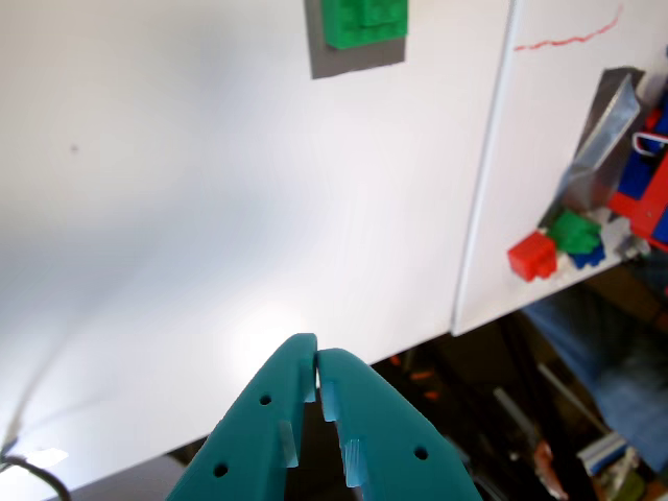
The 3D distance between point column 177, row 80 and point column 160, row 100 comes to 1.1 centimeters.
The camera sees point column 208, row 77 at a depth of 15.4 centimeters.
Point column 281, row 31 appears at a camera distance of 15.4 centimeters.
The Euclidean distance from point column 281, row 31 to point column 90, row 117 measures 8.4 centimeters.
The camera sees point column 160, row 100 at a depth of 15.2 centimeters.
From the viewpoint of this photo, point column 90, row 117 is 14.5 centimeters away.
